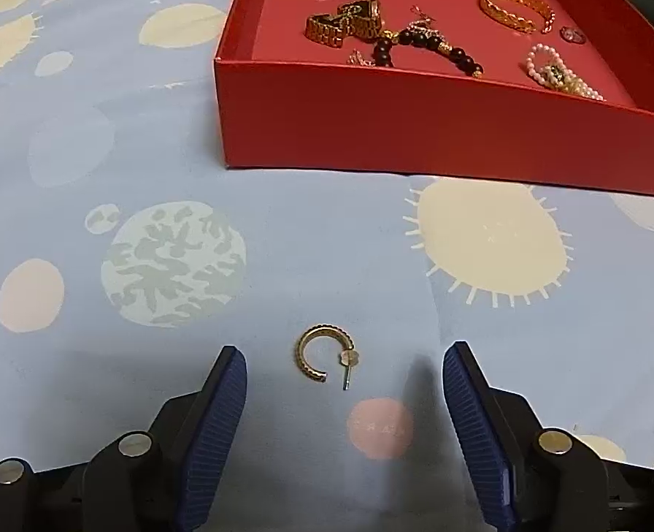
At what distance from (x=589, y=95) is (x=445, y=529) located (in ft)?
0.729

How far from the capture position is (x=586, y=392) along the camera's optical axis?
0.435ft

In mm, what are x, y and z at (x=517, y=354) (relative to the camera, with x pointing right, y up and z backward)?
(63, -30, -139)

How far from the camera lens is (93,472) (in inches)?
2.70

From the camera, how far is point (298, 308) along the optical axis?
0.470 feet

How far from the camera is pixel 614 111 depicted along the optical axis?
0.457ft

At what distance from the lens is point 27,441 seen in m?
0.111

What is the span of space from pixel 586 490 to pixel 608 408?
0.087 m

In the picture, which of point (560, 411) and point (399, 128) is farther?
point (399, 128)

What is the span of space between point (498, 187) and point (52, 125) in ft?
0.668

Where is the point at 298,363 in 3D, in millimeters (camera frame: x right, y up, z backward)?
(-9, -29, -133)

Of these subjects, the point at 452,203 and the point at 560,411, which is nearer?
the point at 560,411

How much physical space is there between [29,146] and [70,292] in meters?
0.086

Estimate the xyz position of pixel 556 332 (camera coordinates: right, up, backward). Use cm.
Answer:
(8.1, -2.4, -14.4)

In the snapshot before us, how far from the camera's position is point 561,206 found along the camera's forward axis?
0.175 m

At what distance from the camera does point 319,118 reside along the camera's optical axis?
148 millimetres

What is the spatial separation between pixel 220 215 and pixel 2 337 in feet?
0.304

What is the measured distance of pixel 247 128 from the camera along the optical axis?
151mm

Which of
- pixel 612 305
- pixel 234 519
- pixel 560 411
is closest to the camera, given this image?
pixel 234 519

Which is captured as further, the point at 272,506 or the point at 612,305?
the point at 612,305

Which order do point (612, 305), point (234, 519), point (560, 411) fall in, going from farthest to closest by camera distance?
point (612, 305)
point (560, 411)
point (234, 519)

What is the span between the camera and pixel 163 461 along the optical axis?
77mm

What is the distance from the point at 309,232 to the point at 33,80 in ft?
0.600
